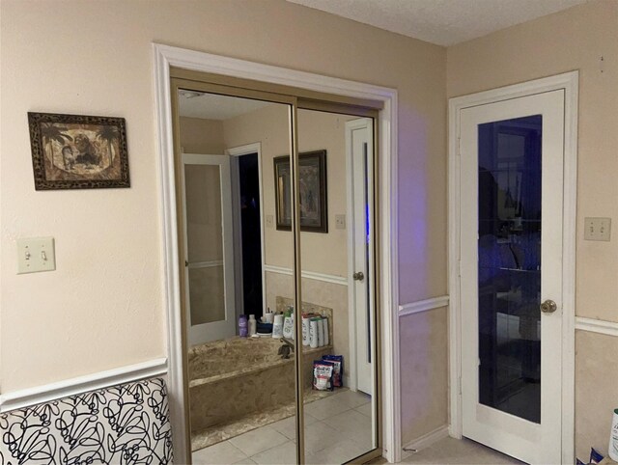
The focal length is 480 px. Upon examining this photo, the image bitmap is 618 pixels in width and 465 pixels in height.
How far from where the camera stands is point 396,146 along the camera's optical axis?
2670 millimetres

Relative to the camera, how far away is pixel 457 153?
288cm

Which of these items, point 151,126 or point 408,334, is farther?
point 408,334

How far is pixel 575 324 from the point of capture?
242cm

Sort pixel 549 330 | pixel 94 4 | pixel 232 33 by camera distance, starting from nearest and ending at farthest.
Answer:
pixel 94 4 < pixel 232 33 < pixel 549 330

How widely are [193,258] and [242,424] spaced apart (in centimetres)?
90

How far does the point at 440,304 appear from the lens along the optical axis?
2938 millimetres

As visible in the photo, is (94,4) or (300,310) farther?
(300,310)

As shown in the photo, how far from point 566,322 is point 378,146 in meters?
1.34

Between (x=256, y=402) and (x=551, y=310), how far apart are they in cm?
159

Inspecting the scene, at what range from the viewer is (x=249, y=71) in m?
2.08

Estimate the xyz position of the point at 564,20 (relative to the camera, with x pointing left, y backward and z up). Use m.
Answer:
(-1.27, -2.39, 1.05)

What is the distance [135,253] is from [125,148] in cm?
39

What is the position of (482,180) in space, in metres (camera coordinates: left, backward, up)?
(-1.01, -2.79, 0.30)

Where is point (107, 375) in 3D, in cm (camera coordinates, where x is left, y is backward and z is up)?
(74, -176, -52)

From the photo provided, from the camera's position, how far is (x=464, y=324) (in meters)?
2.92

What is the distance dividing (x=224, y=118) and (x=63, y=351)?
3.69ft

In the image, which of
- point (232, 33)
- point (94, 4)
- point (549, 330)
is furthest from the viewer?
point (549, 330)

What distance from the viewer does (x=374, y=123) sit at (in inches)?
105

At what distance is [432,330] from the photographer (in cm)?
292

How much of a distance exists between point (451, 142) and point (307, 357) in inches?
60.3

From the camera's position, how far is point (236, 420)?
2.32 metres
